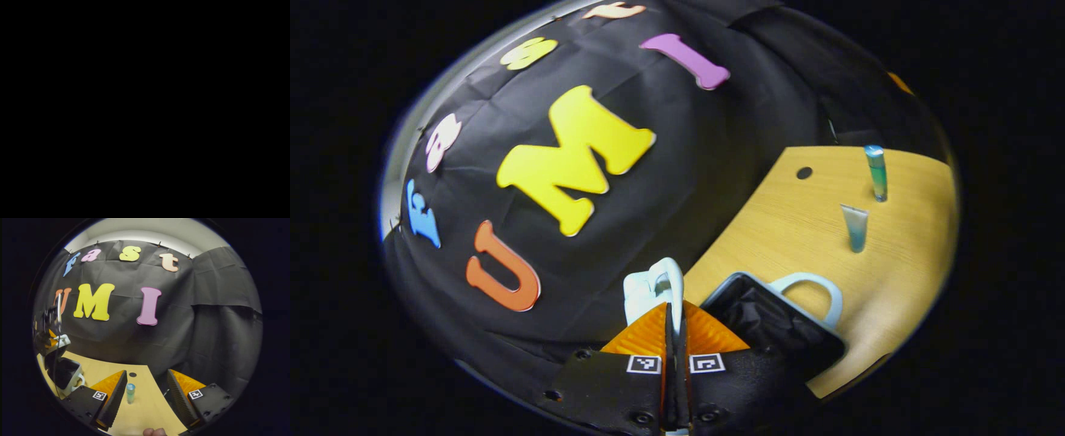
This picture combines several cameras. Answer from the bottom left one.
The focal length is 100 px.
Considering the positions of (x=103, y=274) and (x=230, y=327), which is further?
(x=103, y=274)

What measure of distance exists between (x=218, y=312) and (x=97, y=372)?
1027 mm

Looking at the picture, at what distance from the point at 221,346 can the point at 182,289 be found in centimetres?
65.9

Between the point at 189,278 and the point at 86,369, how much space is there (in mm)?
1288

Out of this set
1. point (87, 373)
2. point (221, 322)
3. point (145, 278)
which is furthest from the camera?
point (145, 278)

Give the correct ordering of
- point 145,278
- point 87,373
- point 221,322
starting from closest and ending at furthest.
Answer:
point 87,373, point 221,322, point 145,278

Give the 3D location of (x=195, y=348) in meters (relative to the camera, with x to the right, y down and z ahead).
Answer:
(0.442, 0.208, 0.738)

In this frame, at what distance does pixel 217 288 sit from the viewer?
600 millimetres

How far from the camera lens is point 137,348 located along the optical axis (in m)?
0.71

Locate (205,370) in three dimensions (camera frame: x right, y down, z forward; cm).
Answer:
(48.9, 39.8, 59.5)

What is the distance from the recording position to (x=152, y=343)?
72.5 centimetres

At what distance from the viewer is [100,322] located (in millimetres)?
652

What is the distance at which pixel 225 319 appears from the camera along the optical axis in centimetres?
53.9

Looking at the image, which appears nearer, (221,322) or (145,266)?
(221,322)

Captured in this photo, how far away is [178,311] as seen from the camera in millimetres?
768

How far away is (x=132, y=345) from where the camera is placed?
0.70 metres

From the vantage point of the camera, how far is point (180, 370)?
0.81 m

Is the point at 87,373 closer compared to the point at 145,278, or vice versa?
the point at 87,373

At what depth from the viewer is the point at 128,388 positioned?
27.1 cm

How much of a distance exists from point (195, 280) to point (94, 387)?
3.802 feet

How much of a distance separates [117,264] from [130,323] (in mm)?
626

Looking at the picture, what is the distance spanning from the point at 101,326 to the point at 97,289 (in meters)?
0.32

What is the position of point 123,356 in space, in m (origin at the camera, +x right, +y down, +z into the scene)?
(-0.166, 0.257, 0.697)
